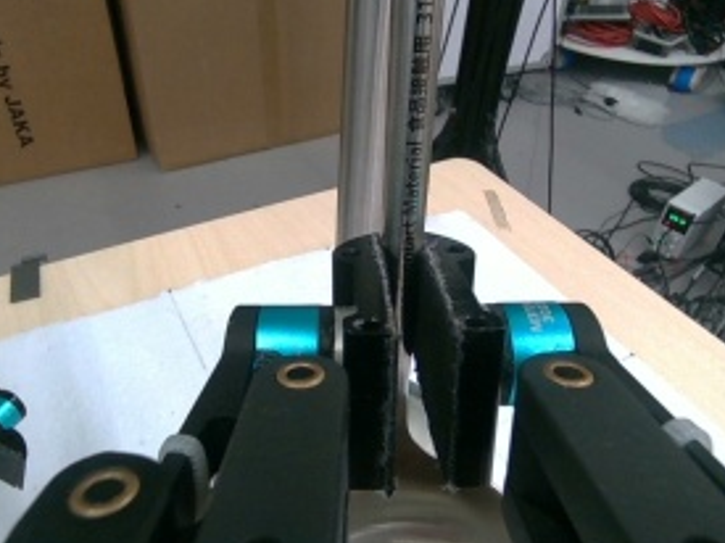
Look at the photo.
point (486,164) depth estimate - 142 cm
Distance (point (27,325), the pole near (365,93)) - 34 cm
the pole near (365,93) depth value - 17 cm
